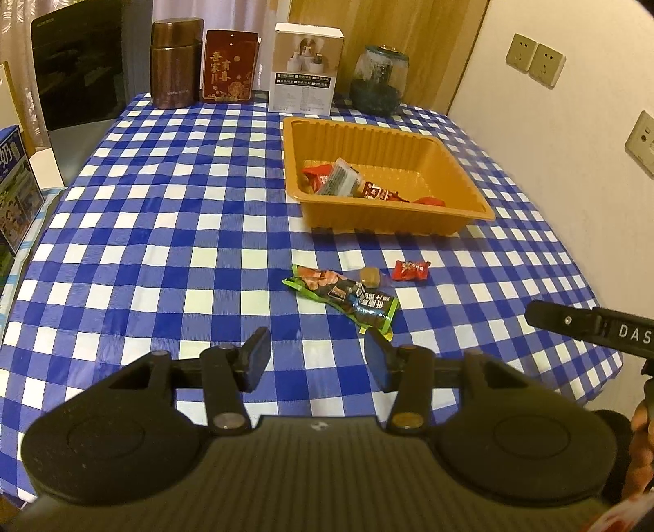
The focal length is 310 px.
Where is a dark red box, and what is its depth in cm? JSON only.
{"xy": [229, 67], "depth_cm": 51.1}
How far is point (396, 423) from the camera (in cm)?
5.9
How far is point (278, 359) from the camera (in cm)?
25.2
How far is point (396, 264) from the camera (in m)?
0.347
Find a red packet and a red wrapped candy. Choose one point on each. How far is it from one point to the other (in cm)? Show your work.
Red packet: pixel (312, 174), depth ≈ 39.8 cm
Red wrapped candy: pixel (410, 271), depth ≈ 32.9 cm
Difference in the image plane ≈ 16.8 cm
Depth difference = 39.8 - 32.9 = 6.9 cm
Straight-line distance = √(difference in the image plane² + depth difference²) = √(16.8² + 6.9²) = 18.2 cm
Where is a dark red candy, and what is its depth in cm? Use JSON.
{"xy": [376, 191], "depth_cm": 41.0}
